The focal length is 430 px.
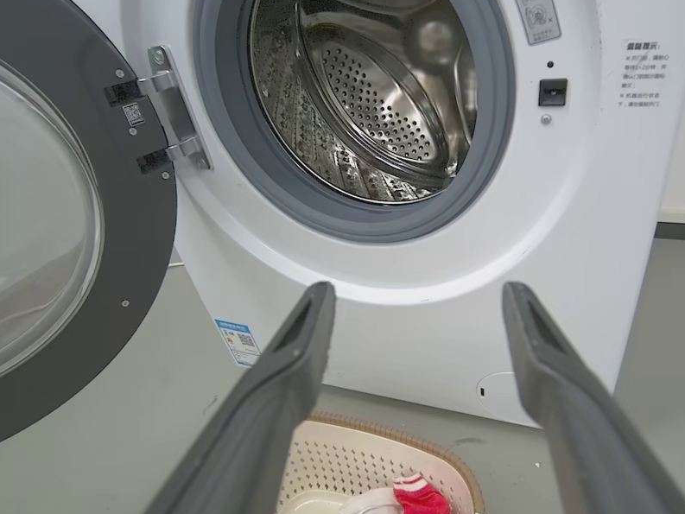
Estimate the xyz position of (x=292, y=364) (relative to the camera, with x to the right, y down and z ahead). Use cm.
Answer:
(-1.0, 2.2, 8.8)

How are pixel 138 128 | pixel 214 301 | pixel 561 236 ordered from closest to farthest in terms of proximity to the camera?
pixel 561 236 → pixel 138 128 → pixel 214 301

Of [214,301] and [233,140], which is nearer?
[233,140]

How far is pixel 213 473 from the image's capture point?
67 mm

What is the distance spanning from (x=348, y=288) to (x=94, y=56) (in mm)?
359

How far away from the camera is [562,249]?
0.391m

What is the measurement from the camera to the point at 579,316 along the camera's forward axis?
0.424m

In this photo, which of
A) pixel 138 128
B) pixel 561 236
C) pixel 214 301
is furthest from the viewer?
pixel 214 301

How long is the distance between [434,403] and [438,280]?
0.228m

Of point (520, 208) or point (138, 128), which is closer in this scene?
point (520, 208)

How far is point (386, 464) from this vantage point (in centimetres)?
50.7

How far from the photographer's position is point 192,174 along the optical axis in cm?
58.0

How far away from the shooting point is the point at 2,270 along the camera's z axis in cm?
44.9

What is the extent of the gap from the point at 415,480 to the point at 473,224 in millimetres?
301

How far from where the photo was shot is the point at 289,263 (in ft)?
1.959

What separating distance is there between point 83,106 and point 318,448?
0.456m

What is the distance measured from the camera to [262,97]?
56.9cm

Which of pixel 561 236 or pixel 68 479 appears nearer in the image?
pixel 561 236

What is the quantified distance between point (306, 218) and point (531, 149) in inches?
11.17

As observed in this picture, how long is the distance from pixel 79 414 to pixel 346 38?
837mm

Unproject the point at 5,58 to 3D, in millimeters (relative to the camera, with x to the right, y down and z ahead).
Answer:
(-286, -170, 405)

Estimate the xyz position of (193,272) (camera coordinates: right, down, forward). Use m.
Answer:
(-0.219, 0.024, 0.678)

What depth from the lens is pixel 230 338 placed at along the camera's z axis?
749 mm
